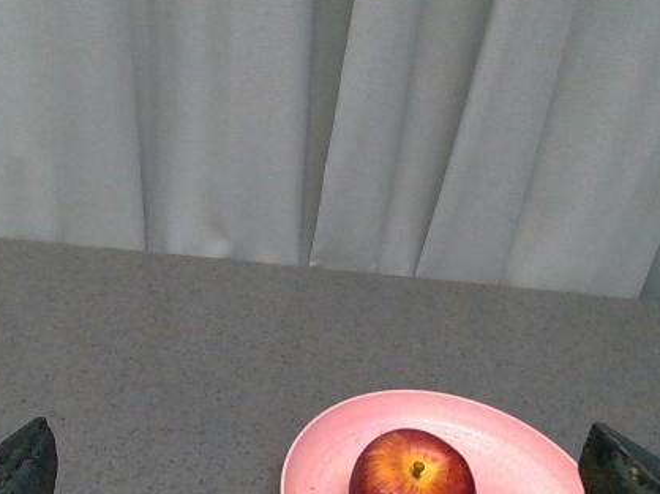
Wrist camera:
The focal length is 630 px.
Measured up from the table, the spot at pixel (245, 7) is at 27.8 centimetres.
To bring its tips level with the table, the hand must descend 28.4 centimetres.
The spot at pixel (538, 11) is 29.5 centimetres above the table.
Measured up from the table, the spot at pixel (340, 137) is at 16.3 centimetres.
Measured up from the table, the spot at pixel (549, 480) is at 1.6 centimetres.
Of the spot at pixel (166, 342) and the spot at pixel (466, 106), the spot at pixel (466, 106) is higher.
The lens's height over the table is 35.5 centimetres.
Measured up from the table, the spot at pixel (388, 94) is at 21.0 centimetres.
